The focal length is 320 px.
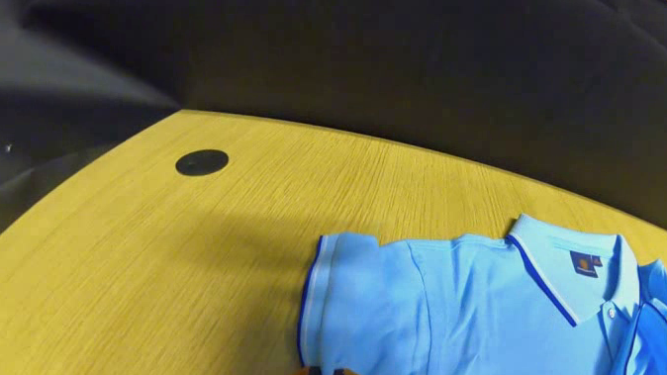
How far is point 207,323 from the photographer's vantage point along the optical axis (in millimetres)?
141

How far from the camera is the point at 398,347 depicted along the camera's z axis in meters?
0.139

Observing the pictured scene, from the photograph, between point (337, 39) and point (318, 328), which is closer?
point (318, 328)

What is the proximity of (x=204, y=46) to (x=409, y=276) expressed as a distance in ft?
1.050

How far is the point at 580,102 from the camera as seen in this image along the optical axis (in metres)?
0.229

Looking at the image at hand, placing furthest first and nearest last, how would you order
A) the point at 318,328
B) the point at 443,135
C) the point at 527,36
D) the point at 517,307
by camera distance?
1. the point at 443,135
2. the point at 527,36
3. the point at 517,307
4. the point at 318,328

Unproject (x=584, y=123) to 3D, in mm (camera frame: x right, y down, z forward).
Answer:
(257, -89, 243)

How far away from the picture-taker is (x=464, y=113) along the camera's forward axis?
0.291m

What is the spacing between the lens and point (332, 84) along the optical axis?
307mm

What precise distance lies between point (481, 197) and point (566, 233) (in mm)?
95

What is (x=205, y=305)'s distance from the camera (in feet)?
0.490

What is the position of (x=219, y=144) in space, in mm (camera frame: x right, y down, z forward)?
(-114, -51, 300)

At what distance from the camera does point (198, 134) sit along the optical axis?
1.049 feet

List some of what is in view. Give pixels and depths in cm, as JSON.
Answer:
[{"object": "light blue polo shirt", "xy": [510, 337], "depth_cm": 14.6}, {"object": "wooden table", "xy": [95, 296], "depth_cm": 13.6}]

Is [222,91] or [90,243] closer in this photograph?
[90,243]

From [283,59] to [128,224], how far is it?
0.223 meters

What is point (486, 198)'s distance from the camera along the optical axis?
27.5 centimetres

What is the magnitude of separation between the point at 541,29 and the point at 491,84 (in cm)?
8.5
